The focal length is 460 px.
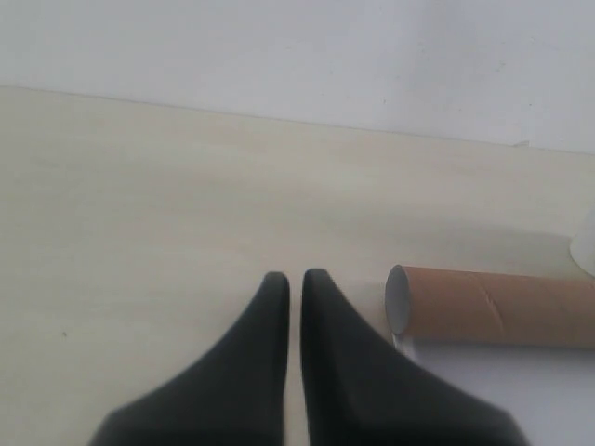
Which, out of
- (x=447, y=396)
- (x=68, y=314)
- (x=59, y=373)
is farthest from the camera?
(x=68, y=314)

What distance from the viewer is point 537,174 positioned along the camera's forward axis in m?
0.617

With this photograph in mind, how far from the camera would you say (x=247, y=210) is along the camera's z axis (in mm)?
472

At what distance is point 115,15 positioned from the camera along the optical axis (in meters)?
0.596

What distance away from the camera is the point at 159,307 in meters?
0.352

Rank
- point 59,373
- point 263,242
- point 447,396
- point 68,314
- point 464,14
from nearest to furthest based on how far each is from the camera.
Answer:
1. point 447,396
2. point 59,373
3. point 68,314
4. point 263,242
5. point 464,14

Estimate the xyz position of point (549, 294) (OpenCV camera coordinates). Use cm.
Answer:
(18.2, 6.6, 33.2)

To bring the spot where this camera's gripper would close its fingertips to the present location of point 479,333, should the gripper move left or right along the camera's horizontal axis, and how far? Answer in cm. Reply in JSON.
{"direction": "right", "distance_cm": 12.8}

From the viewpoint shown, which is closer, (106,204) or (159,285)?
(159,285)

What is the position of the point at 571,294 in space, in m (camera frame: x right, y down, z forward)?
(0.198, 0.066, 0.333)

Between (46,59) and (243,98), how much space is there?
271mm

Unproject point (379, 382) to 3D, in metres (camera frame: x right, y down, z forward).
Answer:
(0.012, 0.026, 0.067)

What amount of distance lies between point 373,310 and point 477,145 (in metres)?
0.403

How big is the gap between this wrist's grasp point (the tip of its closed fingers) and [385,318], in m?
0.265

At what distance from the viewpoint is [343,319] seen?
9.0 centimetres

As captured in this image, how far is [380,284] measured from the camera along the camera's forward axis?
400 mm

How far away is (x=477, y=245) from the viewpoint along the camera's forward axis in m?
0.464

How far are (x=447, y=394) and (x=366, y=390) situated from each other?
1.1 centimetres

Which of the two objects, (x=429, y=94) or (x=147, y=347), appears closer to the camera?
(x=147, y=347)

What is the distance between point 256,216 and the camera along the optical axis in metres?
0.466

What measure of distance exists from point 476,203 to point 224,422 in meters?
0.527

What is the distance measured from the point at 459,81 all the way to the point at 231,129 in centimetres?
31.7

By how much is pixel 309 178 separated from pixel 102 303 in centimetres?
27.1

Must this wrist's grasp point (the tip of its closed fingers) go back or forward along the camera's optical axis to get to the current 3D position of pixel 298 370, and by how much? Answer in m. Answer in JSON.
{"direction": "forward", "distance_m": 0.199}

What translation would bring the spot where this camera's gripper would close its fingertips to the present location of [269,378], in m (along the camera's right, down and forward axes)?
(-0.006, -0.006, -0.052)

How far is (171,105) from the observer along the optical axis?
66.1 cm

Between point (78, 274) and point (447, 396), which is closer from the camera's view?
point (447, 396)
